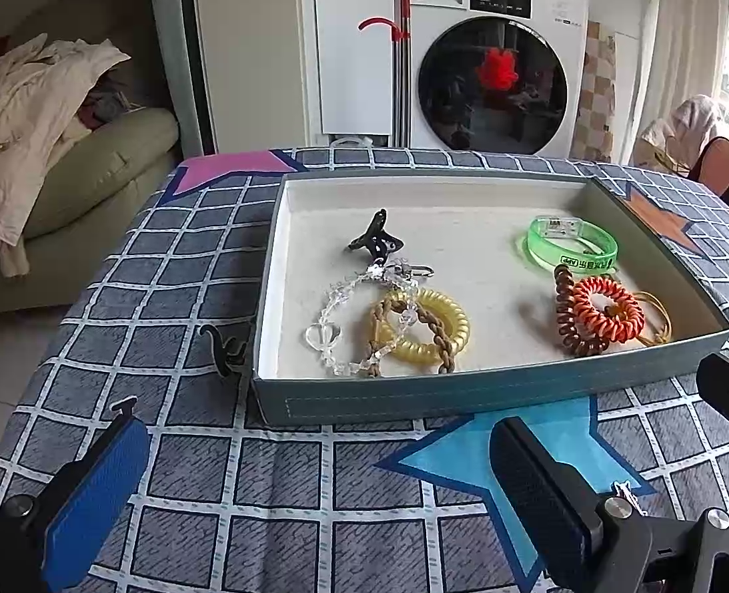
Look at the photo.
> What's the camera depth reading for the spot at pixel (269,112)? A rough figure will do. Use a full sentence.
The camera's distance to the spot at pixel (269,112) comes out to 96 cm.
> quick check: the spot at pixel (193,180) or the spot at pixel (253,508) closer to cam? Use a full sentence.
Between the spot at pixel (193,180) and the spot at pixel (253,508), the one that comes first in depth is the spot at pixel (253,508).
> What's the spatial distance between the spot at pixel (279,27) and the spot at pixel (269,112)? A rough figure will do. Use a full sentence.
A string stretched from the spot at pixel (279,27) to the spot at pixel (269,112) would measure 23 cm.
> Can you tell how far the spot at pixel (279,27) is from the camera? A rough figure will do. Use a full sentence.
In camera coordinates, the spot at pixel (279,27) has a depth of 82 cm.
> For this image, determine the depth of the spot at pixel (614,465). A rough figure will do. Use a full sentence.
The z-distance from the camera to the spot at pixel (614,465) is 17 cm.
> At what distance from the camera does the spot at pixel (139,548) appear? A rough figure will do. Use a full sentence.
The spot at pixel (139,548) lies at roughly 13 cm from the camera.
